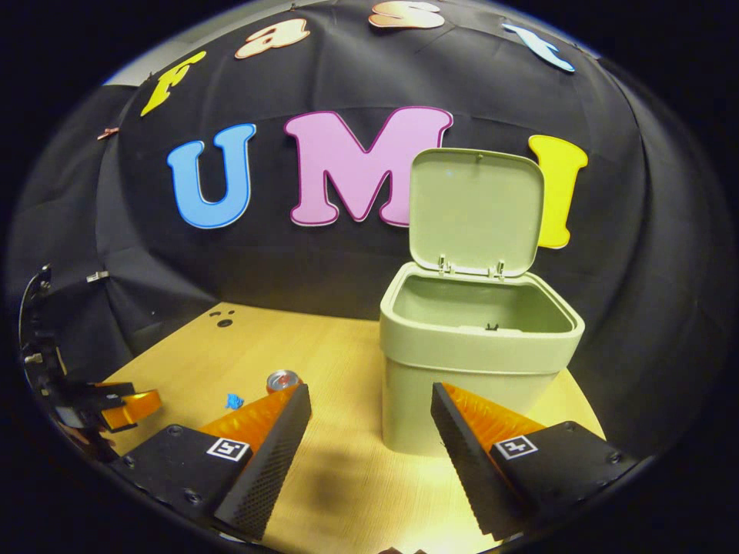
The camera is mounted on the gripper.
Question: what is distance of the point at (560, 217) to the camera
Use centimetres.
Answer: 41.7 centimetres.

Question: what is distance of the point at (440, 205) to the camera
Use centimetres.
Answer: 31.6 centimetres.

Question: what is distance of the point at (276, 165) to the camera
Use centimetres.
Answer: 47.8 centimetres.

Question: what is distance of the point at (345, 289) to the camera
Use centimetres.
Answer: 64.4 centimetres.

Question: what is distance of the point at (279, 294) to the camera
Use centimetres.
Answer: 70.2 centimetres.

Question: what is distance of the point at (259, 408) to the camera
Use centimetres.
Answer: 10.1 centimetres.

